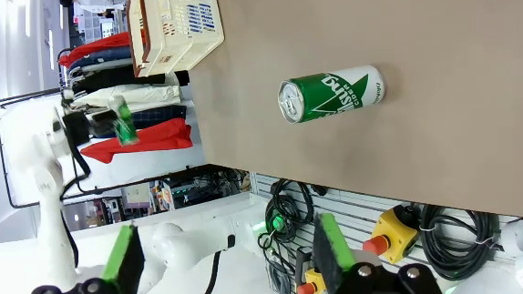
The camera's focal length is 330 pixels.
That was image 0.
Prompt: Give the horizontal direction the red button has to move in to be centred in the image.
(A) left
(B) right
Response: A

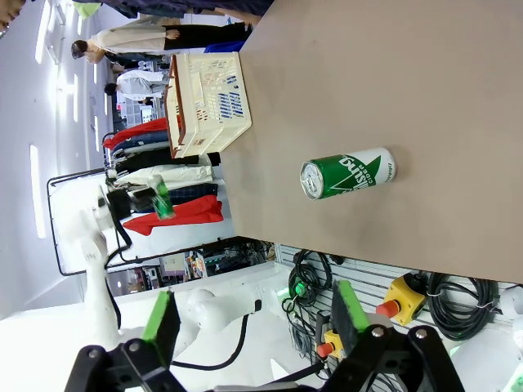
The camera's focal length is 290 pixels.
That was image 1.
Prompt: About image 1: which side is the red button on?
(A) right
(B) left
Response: A

